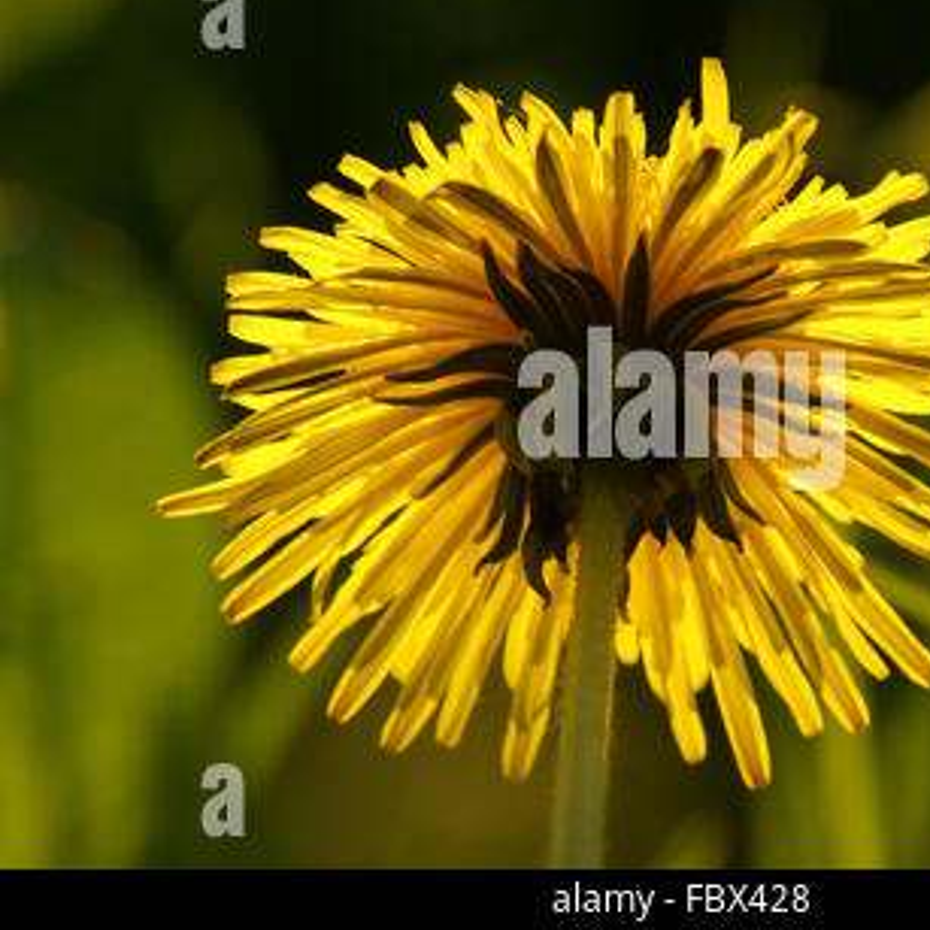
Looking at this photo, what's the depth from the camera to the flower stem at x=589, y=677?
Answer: 11.9 centimeters.
